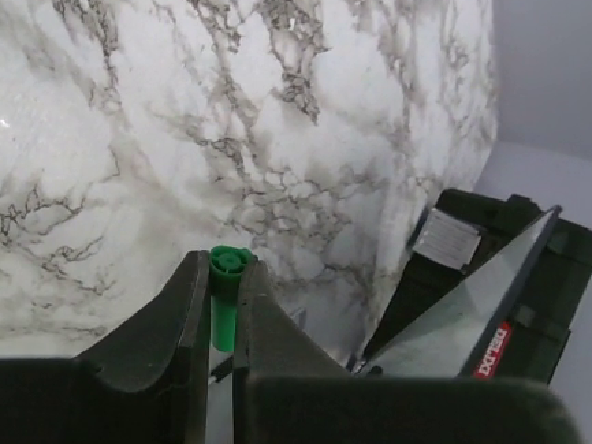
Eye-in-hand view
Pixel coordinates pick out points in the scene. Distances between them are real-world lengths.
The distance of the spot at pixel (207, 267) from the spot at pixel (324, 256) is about 0.395 m.
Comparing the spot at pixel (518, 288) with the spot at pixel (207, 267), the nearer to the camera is the spot at pixel (207, 267).
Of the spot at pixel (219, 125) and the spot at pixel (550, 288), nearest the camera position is the spot at pixel (219, 125).
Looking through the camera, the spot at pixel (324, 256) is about 0.522 m away.
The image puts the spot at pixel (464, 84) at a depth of 0.699 m.
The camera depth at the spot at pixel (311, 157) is 0.431 m.
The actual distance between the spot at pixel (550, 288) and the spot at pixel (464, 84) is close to 0.276 m.
